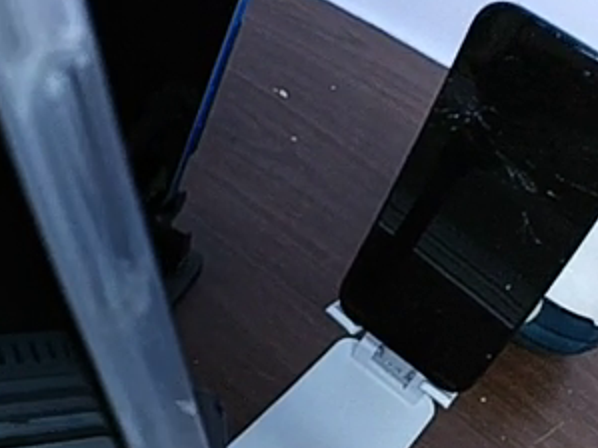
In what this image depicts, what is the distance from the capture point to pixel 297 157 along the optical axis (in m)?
0.476

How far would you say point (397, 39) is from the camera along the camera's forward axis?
64.2 centimetres

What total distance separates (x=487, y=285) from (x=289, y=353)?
0.142 meters

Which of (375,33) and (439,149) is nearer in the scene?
(439,149)

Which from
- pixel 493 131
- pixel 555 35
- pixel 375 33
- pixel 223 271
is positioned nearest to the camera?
pixel 555 35

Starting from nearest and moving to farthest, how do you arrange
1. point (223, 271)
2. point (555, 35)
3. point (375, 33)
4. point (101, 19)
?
1. point (555, 35)
2. point (101, 19)
3. point (223, 271)
4. point (375, 33)

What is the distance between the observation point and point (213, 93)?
0.263 meters

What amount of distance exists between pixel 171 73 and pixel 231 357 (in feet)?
0.519

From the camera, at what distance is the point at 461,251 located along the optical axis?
25.2 cm

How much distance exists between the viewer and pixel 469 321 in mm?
259

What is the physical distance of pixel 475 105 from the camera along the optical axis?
231mm

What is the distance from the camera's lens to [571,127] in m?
0.214

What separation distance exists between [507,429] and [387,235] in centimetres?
16.9

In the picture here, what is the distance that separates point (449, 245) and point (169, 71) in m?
0.127

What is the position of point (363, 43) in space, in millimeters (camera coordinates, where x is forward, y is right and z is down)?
(620, 63, -167)

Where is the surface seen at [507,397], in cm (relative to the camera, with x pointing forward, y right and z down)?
(37.8, 12.4, 9.9)

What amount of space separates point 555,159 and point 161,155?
0.151m

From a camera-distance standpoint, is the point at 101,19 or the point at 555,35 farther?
the point at 101,19

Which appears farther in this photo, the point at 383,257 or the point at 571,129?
the point at 383,257

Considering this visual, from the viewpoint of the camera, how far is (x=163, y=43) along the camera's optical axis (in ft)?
0.836

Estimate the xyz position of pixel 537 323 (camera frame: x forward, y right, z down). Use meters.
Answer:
(0.362, 0.133, 0.054)

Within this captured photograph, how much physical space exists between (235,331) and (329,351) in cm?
5.2

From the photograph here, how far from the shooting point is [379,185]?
18.86 inches
